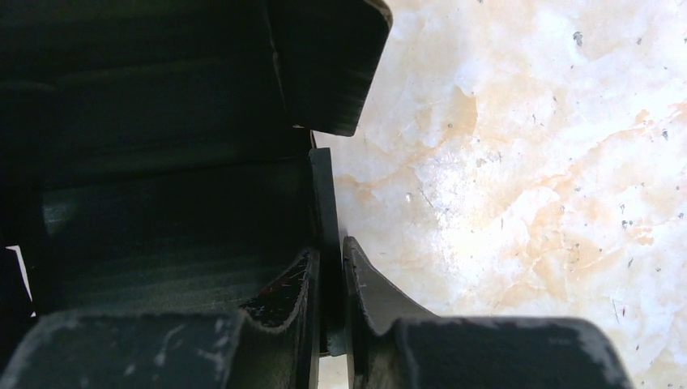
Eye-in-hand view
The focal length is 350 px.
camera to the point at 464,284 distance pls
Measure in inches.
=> Roughly 6.2 inches from the viewpoint.
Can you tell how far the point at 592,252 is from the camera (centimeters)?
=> The point at 592,252 sits about 15.5 centimeters away.
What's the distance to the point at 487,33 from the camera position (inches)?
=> That's 5.7 inches.
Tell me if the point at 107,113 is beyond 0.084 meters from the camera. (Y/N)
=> Y.
